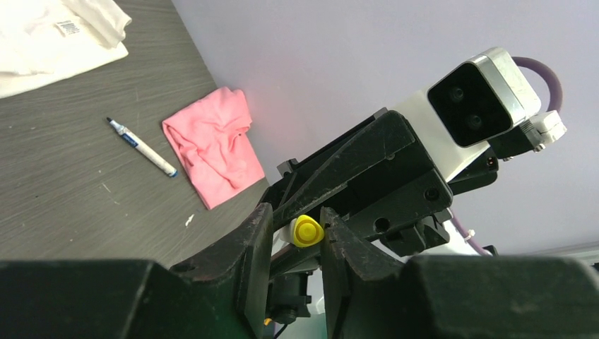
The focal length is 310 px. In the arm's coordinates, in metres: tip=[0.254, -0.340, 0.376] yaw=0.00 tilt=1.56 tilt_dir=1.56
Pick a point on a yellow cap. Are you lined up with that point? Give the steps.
Yellow cap: pixel (309, 232)
Going straight down, the gripper lands at: (2, 315)
Gap right in the picture ~ -0.009 m, ignoring height (the point only appears right of the landing spot because of the viewpoint)
Gap up in the picture ~ -0.022 m, ignoring height (the point only appears above the landing spot because of the viewpoint)
Picture right, in the arm's axes = (cos(yaw), sin(yaw)) = (cos(0.00), sin(0.00)) = (1.000, 0.000)
Picture up, in the arm's axes = (-sin(yaw), cos(yaw)) = (0.000, 1.000)
Move = gap right * picture right + gap up * picture up = -0.009 * (1.000, 0.000) + (-0.022) * (0.000, 1.000) = (-0.009, -0.022) m
Target = tip + move = (0.254, -0.340) + (-0.009, -0.022) = (0.245, -0.362) m
Distance to move = sqrt((-0.009)**2 + (-0.022)**2) = 0.024 m
Lined up (within 0.02 m)? 0.024 >= 0.02, so no
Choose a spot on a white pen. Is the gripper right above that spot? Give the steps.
White pen: pixel (126, 133)
Going straight down, the gripper lands at: (2, 315)
Gap right in the picture ~ 0.017 m
Gap up in the picture ~ 0.266 m
Picture right, in the arm's axes = (cos(yaw), sin(yaw)) = (cos(0.00), sin(0.00)) = (1.000, 0.000)
Picture up, in the arm's axes = (-sin(yaw), cos(yaw)) = (0.000, 1.000)
Move = gap right * picture right + gap up * picture up = 0.017 * (1.000, 0.000) + 0.266 * (0.000, 1.000) = (0.017, 0.266) m
Target = tip + move = (0.254, -0.340) + (0.017, 0.266) = (0.271, -0.074) m
Distance to move = sqrt(0.017**2 + 0.266**2) = 0.267 m
Lined up (within 0.02 m)? 0.267 >= 0.02, so no
